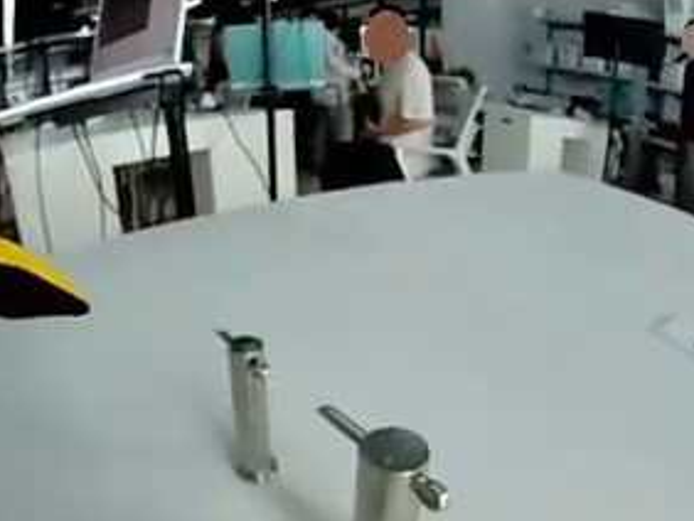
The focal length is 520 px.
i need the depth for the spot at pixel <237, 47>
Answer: Roughly 69.3 inches from the viewpoint.
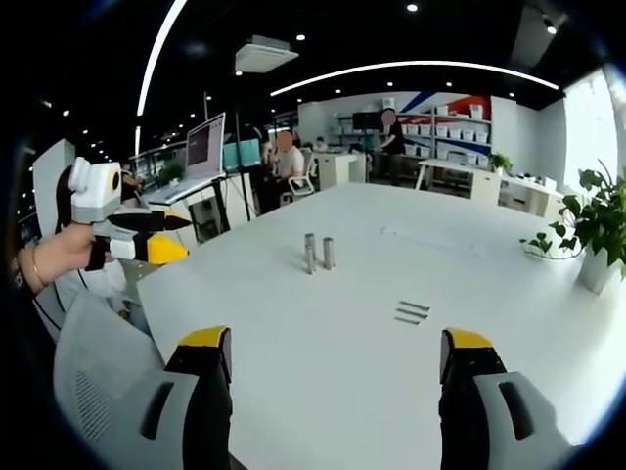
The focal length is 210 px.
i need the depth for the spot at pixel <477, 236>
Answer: Roughly 19.9 inches from the viewpoint.
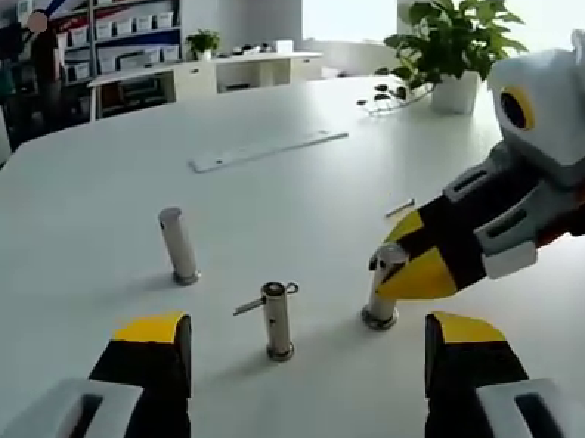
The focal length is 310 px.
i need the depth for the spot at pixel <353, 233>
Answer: Roughly 12.3 inches from the viewpoint.
